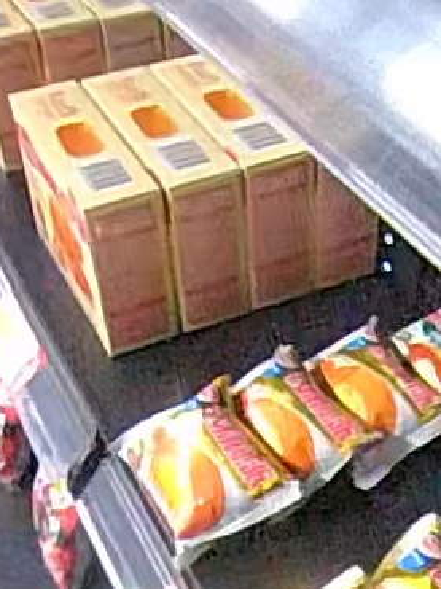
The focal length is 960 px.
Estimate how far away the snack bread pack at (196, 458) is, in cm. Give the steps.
Opposite edges: (171, 406), (244, 529)
True span ~ 7.9 cm
Span in pixels = sqrt((244 - 171)**2 + (529 - 406)**2) = 143 px
Distance from the camera = focal length * true span / span in pixels = 960 * 7.9 / 143 = 53.0 cm
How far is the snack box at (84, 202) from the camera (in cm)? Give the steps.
Opposite edges: (65, 81), (136, 347)
True span ~ 18.9 cm
Span in pixels = sqrt((136 - 65)**2 + (347 - 81)**2) = 275 px
Distance from the camera = focal length * true span / span in pixels = 960 * 18.9 / 275 = 66.0 cm
